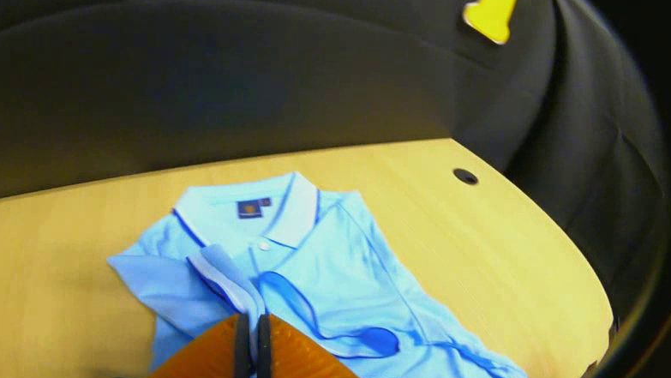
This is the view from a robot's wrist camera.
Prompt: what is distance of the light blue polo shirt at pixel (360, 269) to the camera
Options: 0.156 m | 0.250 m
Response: 0.250 m

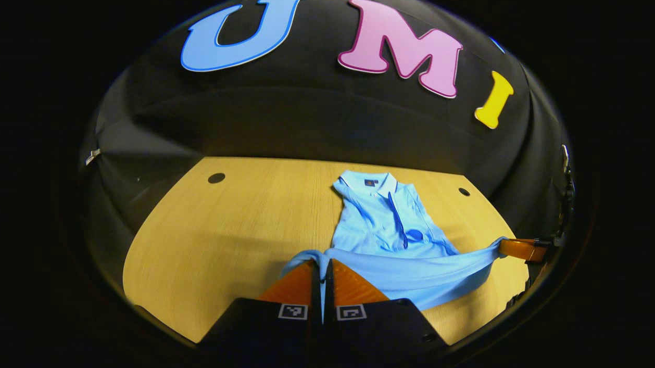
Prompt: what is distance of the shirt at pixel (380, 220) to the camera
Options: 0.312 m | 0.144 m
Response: 0.312 m

